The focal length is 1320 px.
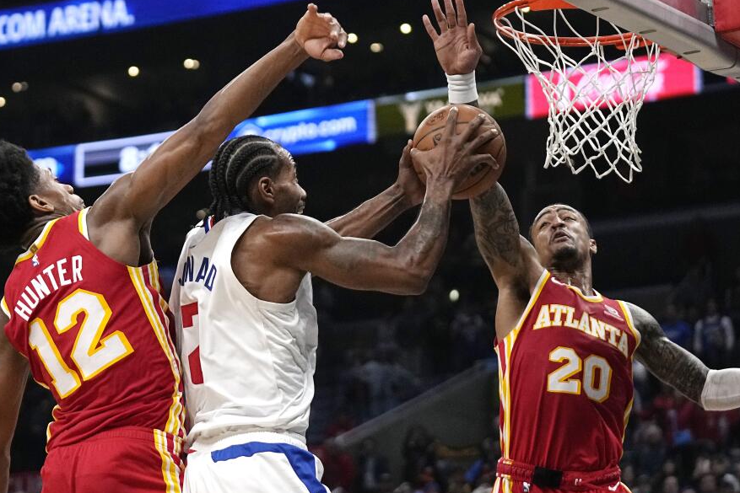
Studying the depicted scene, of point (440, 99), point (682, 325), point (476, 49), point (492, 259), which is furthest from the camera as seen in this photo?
point (440, 99)

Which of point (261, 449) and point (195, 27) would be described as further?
point (195, 27)

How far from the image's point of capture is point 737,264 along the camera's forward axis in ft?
57.9

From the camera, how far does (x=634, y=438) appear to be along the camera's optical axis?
12785 millimetres

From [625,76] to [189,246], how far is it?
225cm

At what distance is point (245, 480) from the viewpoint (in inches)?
138

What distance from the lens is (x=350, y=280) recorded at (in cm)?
364

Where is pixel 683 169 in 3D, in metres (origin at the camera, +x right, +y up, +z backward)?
(4.66, 1.14, -19.58)

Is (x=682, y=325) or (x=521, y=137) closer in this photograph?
(x=682, y=325)

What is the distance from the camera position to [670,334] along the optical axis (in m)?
14.1

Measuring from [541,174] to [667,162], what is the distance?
1865 mm

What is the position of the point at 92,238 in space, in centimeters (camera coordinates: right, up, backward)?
(-79, 2, -376)

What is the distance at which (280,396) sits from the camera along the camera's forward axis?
12.0ft

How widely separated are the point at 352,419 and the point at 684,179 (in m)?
6.42

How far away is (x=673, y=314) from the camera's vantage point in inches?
585

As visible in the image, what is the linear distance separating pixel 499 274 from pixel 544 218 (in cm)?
39

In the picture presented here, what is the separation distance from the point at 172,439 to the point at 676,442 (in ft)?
29.6

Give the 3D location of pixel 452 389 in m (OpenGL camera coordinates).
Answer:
(1.02, -1.76, -16.13)

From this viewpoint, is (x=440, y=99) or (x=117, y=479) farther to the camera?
(x=440, y=99)

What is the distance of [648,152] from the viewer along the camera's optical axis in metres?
19.7

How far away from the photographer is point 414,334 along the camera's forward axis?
696 inches

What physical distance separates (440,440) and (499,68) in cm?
556

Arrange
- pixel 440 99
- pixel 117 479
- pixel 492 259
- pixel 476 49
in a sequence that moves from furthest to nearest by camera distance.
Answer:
pixel 440 99 > pixel 492 259 > pixel 476 49 > pixel 117 479
